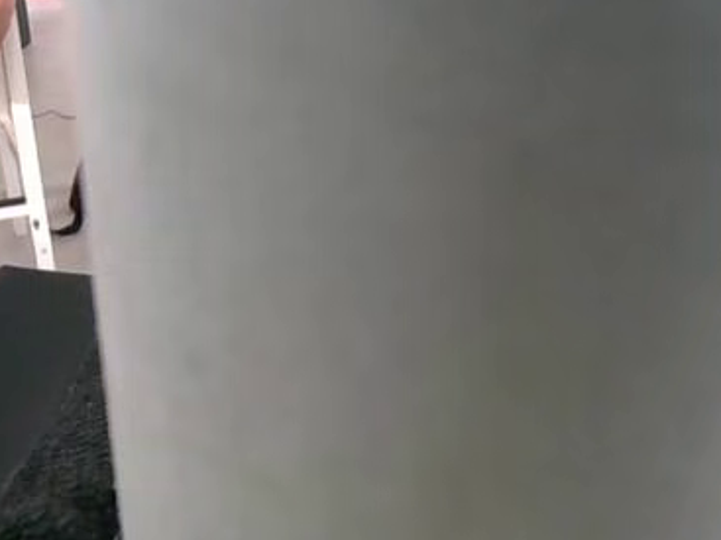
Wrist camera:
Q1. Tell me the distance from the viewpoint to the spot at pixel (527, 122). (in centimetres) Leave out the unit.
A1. 4.3

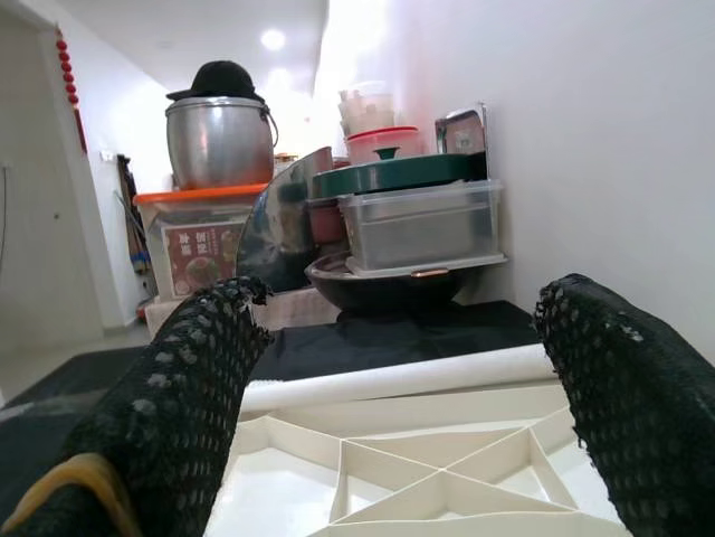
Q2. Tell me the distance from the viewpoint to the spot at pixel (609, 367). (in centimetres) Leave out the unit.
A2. 7.4

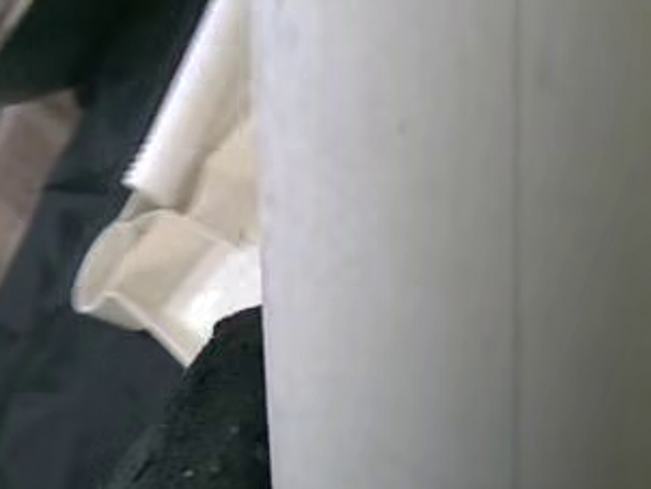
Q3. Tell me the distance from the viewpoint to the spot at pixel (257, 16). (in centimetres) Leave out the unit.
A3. 6.2

